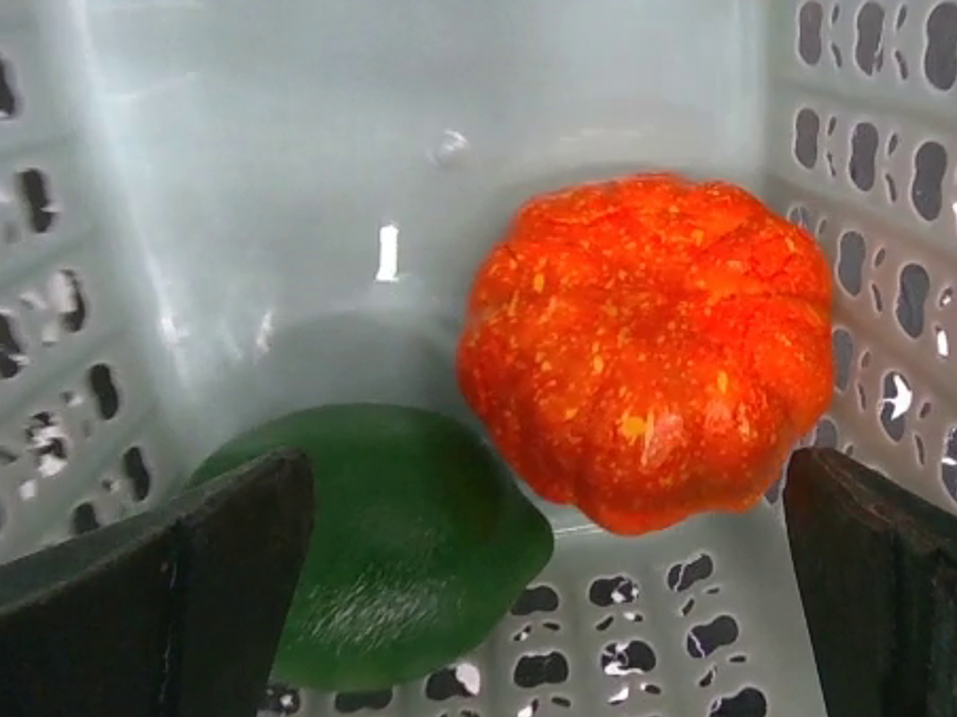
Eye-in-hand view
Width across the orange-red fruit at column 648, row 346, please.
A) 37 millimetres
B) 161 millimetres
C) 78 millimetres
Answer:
C)
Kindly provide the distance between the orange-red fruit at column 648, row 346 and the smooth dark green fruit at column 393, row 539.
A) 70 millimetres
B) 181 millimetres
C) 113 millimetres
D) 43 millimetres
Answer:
A)
